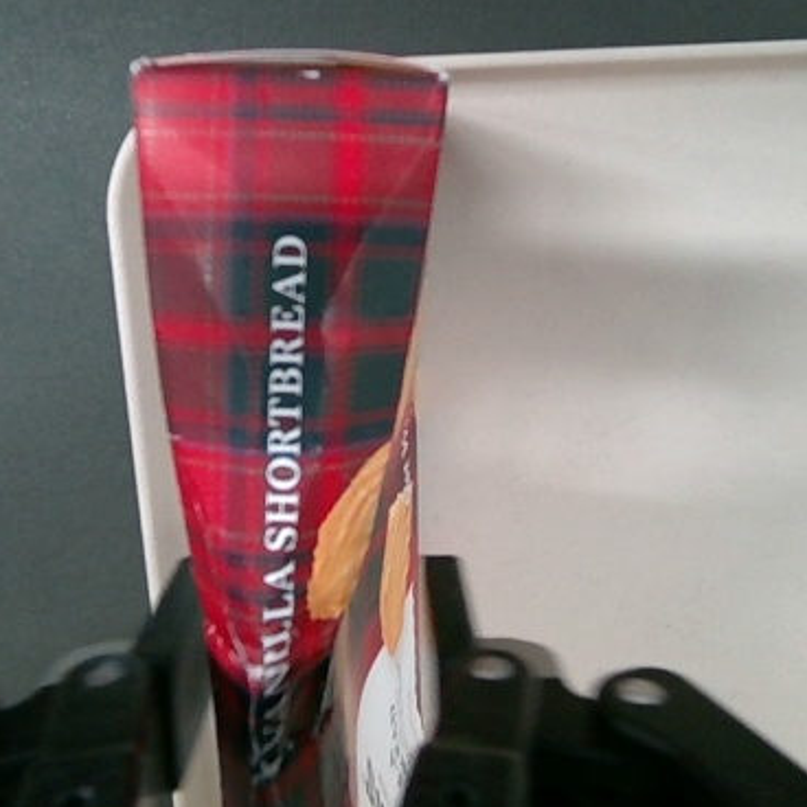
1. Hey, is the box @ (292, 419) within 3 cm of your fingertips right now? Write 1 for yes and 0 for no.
0
